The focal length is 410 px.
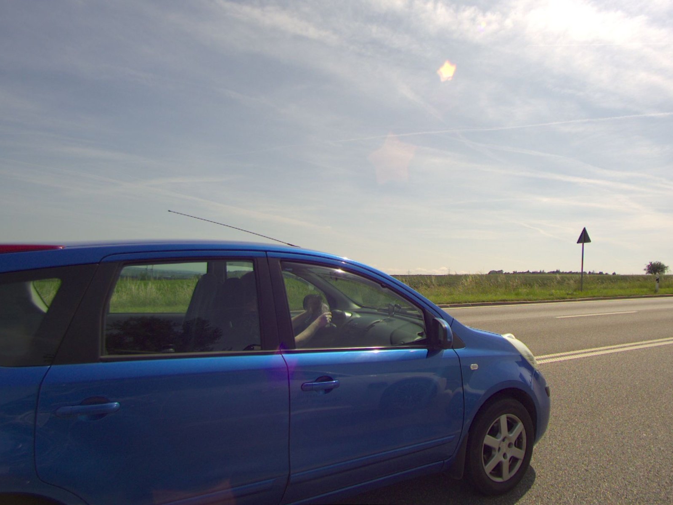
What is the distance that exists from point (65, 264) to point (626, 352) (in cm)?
767

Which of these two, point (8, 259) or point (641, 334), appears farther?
point (641, 334)

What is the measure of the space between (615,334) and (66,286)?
949 cm

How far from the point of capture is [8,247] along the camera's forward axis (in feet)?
7.42

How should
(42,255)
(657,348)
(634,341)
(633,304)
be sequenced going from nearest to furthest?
(42,255) → (657,348) → (634,341) → (633,304)

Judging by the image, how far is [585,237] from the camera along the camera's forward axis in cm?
1909

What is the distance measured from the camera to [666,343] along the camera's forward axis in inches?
289

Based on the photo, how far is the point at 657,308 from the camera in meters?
12.9

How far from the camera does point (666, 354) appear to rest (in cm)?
635

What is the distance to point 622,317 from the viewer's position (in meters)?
10.8

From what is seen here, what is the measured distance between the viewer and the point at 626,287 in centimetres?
2017

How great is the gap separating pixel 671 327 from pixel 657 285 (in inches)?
608

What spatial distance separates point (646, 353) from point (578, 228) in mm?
14914

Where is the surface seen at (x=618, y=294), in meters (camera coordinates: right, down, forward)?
(12.93, 1.86, 18.38)

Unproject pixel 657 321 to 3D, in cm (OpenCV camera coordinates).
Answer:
(812, 168, 1010)

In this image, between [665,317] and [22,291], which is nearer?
[22,291]

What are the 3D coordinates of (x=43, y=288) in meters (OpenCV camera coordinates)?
(-1.14, 0.14, 1.67)

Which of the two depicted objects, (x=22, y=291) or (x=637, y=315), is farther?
(x=637, y=315)

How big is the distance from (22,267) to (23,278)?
127 millimetres

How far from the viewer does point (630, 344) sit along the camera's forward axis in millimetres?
7175

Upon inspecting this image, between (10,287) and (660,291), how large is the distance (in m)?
25.6

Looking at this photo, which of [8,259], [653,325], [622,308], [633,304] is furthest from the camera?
[633,304]

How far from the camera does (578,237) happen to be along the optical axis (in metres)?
19.5
